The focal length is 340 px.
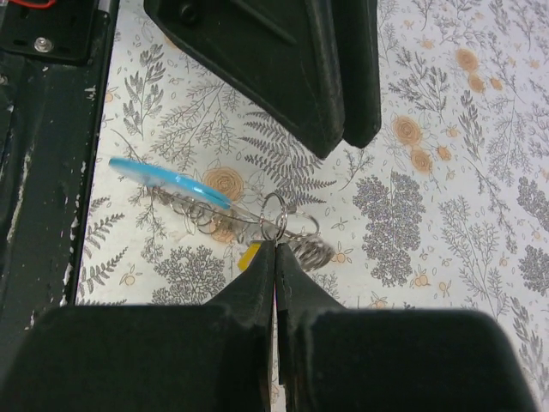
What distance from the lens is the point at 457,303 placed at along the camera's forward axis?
0.351 metres

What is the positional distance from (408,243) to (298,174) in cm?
13.8

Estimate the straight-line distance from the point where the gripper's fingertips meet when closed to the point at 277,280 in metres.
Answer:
0.047

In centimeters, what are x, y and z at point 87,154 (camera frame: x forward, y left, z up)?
(29.2, 16.7, 4.8)

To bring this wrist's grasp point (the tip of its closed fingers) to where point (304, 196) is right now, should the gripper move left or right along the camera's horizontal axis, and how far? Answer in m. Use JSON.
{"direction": "right", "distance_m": 0.028}

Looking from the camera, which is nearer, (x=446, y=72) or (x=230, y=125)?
(x=230, y=125)

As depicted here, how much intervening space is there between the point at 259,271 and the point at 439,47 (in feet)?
1.629

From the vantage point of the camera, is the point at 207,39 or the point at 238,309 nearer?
the point at 238,309

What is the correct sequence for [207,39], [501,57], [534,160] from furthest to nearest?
[501,57]
[534,160]
[207,39]

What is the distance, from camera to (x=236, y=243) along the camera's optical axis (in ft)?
1.001

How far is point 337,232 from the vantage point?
1.105ft

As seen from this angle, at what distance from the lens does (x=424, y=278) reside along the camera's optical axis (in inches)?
13.74

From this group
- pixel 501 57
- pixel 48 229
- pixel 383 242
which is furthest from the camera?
pixel 501 57

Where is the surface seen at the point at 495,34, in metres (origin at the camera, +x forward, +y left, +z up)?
(0.514, -0.337, 0.271)

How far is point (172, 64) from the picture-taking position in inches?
13.49

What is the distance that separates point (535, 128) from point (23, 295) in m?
0.628

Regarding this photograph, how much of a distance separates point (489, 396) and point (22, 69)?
15.33 inches

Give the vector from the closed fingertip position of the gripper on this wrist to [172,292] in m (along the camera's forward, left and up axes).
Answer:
(0.129, 0.086, -0.050)

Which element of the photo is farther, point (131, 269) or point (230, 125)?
point (230, 125)

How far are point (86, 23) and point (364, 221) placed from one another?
336mm

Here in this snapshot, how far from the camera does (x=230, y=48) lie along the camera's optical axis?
4.62 inches

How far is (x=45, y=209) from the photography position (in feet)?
0.886

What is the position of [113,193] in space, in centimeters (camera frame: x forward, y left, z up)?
(28.9, 14.2, 1.4)

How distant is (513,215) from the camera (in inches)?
16.15

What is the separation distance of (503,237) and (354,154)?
0.207 m

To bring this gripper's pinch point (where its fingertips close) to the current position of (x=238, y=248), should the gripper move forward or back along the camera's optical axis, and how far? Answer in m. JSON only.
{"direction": "forward", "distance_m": 0.155}

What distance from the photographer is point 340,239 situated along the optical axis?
0.336 meters
